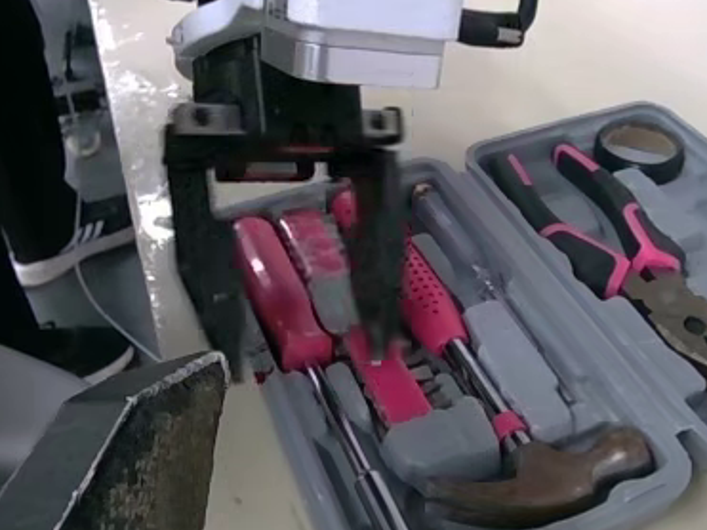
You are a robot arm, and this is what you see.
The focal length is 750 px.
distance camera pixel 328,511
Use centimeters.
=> Estimated at 22.5 centimeters.
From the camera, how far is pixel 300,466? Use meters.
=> Close to 0.239 meters.
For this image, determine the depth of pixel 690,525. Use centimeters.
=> That's 22.4 centimeters.
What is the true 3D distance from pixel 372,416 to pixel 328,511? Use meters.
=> Just about 0.042 meters.
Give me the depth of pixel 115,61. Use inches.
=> Depth: 19.6 inches.
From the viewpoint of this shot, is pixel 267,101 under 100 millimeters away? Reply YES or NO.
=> NO
